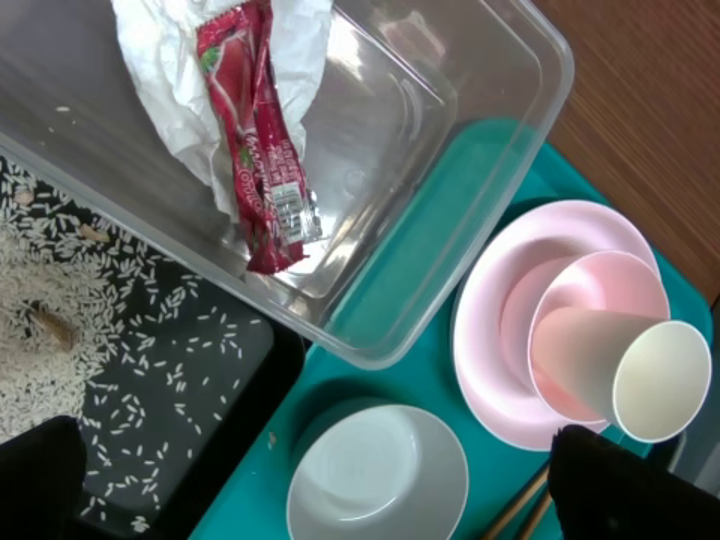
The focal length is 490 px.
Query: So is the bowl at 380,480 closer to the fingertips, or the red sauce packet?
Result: red sauce packet
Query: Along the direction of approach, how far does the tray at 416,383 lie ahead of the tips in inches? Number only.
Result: 8.2
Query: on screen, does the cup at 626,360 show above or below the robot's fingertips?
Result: above
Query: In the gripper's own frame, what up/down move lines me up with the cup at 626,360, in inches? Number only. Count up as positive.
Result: -3.8
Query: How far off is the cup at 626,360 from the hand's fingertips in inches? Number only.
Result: 10.1
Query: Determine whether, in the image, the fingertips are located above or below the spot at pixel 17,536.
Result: above
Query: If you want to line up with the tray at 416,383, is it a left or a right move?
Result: right
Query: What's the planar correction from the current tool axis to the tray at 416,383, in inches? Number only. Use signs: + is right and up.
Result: (2.7, -6.0)
